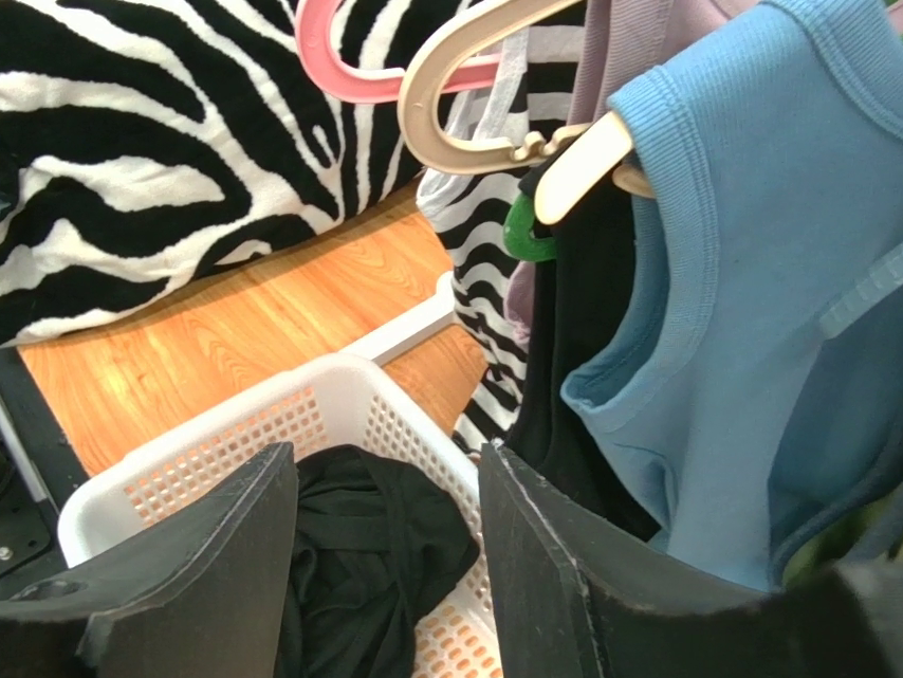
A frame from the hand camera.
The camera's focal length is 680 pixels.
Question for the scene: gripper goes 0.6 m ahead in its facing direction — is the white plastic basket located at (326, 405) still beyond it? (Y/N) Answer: N.
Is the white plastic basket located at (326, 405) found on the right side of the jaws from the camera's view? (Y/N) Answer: N.
